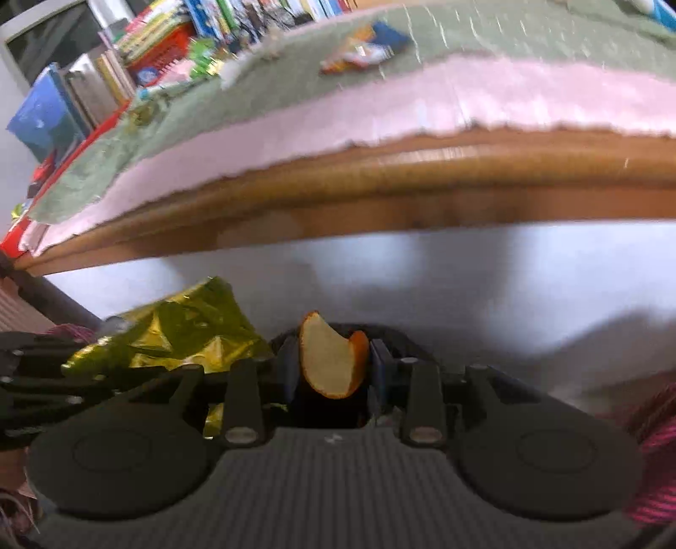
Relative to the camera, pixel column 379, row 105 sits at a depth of 154 millimeters.
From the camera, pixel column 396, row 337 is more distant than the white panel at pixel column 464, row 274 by 103 millimeters.
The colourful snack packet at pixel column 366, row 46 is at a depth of 173 millimeters.
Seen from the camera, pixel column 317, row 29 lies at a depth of 404 millimeters.
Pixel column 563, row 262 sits 197 millimeters from the camera.
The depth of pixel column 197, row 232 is 222 millimeters.
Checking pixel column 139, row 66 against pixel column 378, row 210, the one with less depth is pixel column 378, row 210.
